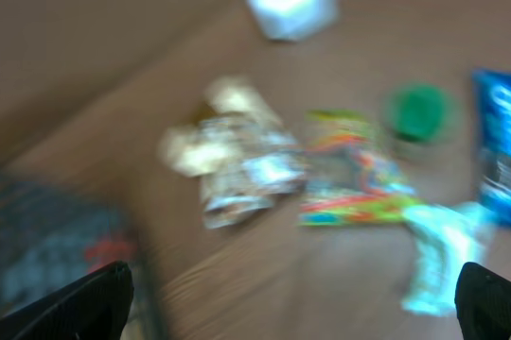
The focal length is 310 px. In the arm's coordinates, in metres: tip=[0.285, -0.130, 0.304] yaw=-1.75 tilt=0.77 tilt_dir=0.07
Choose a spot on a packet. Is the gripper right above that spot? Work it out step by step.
Packet: at (506, 91)
Where the gripper would land: (345, 266)
Error right in the image ≈ 0.201 m
Error up in the image ≈ 0.199 m
Image right, in the arm's axes = (cos(yaw), sin(yaw)) = (cos(-1.75), sin(-1.75)) = (-0.178, -0.984)
Image up, in the arm's axes = (-sin(yaw), cos(yaw)) = (0.984, -0.178)
Move = error right × image right + error up × image up = 0.201 × (-0.178, -0.984) + 0.199 × (0.984, -0.178) = (0.160, -0.233) m
New position = tip + move = (0.285, -0.130) + (0.160, -0.233) = (0.445, -0.363) m
Distance to move = √(0.160² + (-0.233)²) = 0.283 m
Lined up (within 0.02 m)? 0.283 ≥ 0.02, so no
